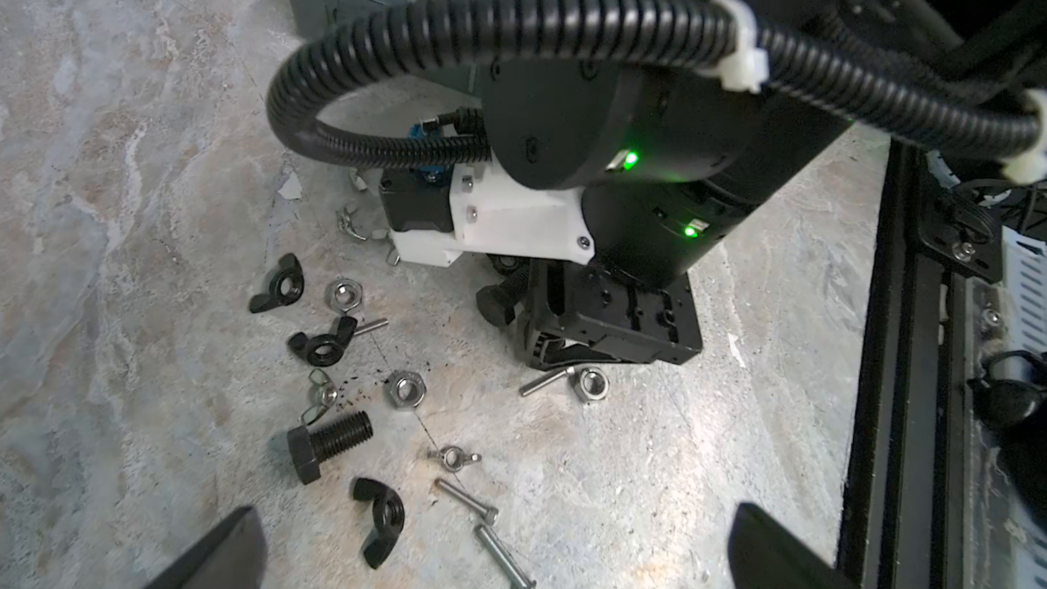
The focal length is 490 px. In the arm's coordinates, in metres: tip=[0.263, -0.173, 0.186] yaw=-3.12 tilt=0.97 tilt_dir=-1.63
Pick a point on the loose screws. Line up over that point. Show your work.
Loose screws: at (499, 559)
Where the gripper would land: (460, 521)
Offset right in the image: about 0.021 m
Offset up in the image: about -0.016 m
Image right, in the arm's axes = (cos(yaw), sin(yaw)) = (cos(-3.12), sin(-3.12)) = (-1.000, -0.022)
Image up, in the arm's axes = (-sin(yaw), cos(yaw)) = (0.022, -1.000)
Move = offset right * image right + offset up * image up = 0.021 * (-1.000, -0.022) + (-0.016) * (0.022, -1.000) = (-0.021, 0.016) m
Goal = tip + move = (0.263, -0.173) + (-0.021, 0.016) = (0.242, -0.157) m
Length of the move = sqrt((-0.021)^2 + 0.016^2) = 0.026 m
Lined up to begin with (within 0.02 m)? 0.026 >= 0.02, so no
